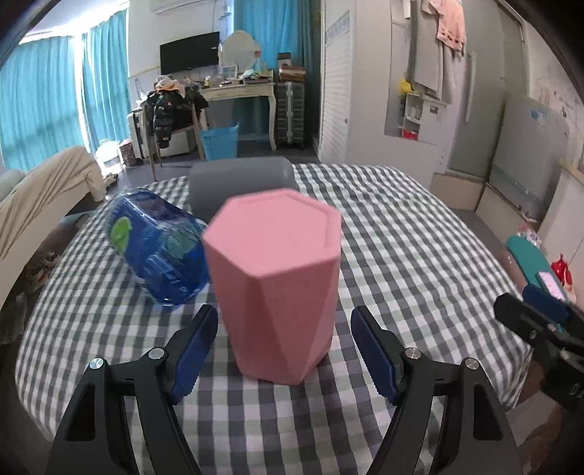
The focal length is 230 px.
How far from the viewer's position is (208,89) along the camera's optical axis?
1.664m

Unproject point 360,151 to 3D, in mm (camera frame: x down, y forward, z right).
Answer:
(-516, 1048, 400)

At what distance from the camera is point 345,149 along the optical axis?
1071 mm

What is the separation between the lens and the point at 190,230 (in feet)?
0.469

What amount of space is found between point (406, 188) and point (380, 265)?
8.15 inches

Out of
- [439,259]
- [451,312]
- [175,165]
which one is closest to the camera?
[451,312]

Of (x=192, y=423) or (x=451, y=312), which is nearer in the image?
(x=192, y=423)

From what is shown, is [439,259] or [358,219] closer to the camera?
[439,259]

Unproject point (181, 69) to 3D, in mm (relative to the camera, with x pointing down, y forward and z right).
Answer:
(-2059, 1747, -1165)

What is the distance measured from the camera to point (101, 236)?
0.230 meters

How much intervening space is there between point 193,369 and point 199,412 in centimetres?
5.6

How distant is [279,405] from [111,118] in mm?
3683

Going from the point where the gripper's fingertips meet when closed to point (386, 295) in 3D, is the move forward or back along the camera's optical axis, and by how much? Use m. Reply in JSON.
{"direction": "forward", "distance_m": 0.038}

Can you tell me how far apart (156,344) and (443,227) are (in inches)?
13.19

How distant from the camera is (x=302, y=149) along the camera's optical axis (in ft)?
6.984

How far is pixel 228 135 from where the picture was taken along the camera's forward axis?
166.6cm

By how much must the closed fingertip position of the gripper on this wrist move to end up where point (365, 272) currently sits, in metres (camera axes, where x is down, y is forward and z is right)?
(-0.015, 0.058, 0.072)

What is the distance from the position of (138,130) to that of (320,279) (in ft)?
9.168

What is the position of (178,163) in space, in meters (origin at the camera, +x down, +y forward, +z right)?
(-0.869, 1.952, -1.051)

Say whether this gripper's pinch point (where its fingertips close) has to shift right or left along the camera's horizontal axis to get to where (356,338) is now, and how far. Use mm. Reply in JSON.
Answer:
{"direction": "right", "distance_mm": 37}

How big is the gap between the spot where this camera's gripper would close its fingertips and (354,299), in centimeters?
6.7

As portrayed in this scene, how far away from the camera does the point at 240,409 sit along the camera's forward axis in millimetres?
105

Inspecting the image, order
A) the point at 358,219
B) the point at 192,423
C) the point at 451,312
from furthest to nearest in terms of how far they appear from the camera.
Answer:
the point at 358,219 → the point at 451,312 → the point at 192,423

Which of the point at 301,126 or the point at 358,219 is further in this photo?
the point at 301,126

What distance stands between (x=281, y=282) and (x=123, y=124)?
3524 millimetres

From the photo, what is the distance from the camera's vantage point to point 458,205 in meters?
1.277

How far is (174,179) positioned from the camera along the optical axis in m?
0.346
